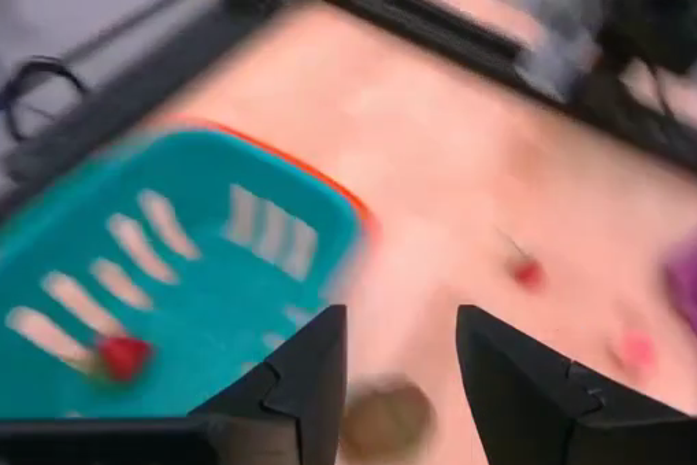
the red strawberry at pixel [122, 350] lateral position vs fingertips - 175 mm to the left
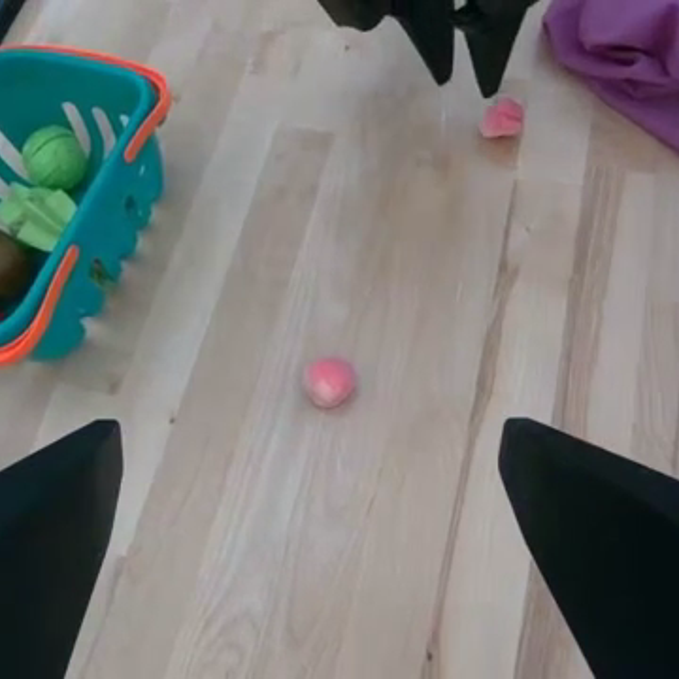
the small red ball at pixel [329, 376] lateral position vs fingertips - 32 mm to the right
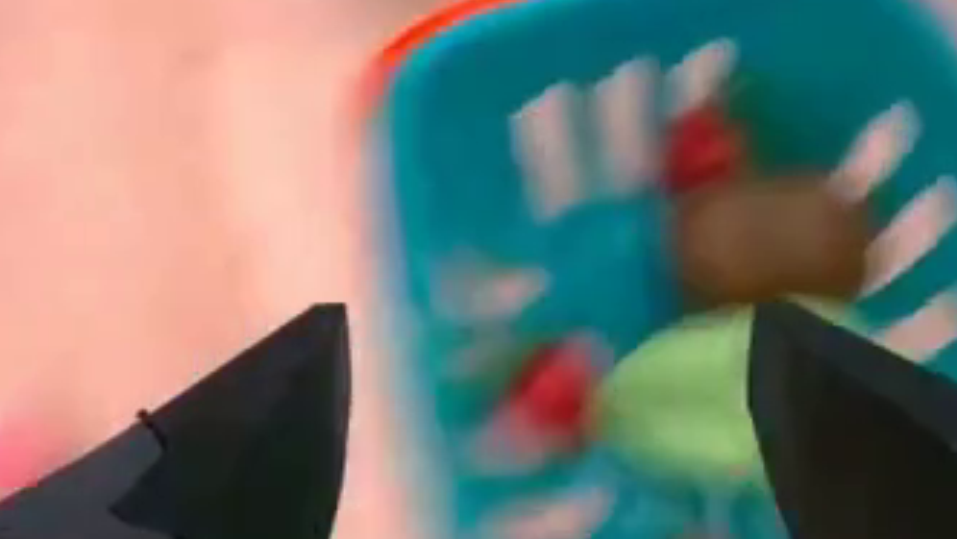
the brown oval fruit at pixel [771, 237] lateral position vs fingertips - 78 mm to the right
